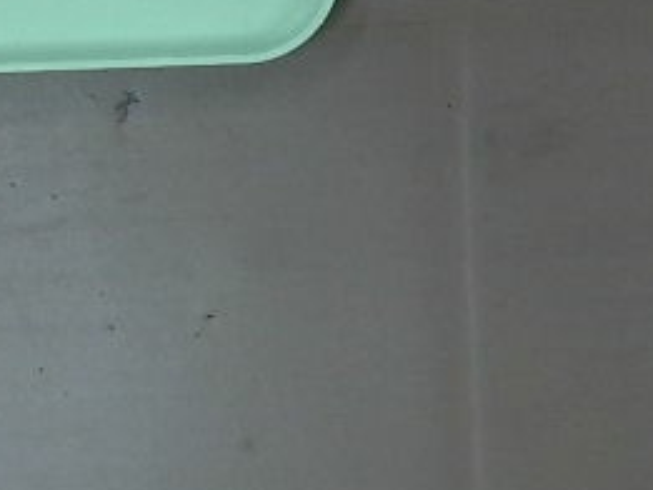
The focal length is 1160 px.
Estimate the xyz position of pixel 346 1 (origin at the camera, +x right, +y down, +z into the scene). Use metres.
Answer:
(0.007, -0.086, 0.411)

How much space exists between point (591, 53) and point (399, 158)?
7.9cm

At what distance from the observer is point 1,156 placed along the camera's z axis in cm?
42.9

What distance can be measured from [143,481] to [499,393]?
14.0 centimetres

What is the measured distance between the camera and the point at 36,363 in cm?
44.5

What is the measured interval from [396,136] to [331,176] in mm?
28

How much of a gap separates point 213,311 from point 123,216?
1.89 inches

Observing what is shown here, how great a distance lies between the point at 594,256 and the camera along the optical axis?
426mm

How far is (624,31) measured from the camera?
40.8 cm

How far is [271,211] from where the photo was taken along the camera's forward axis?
0.43 metres

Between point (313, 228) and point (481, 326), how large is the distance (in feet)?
0.24

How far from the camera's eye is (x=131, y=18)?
1.365ft

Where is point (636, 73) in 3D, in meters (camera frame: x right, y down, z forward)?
(0.112, -0.062, 0.411)

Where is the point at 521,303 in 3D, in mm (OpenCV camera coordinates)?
(73, 22, 431)

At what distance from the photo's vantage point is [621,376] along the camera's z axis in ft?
1.43

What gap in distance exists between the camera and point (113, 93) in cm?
42.2

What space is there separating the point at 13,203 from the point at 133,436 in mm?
98

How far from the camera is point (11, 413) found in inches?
17.68
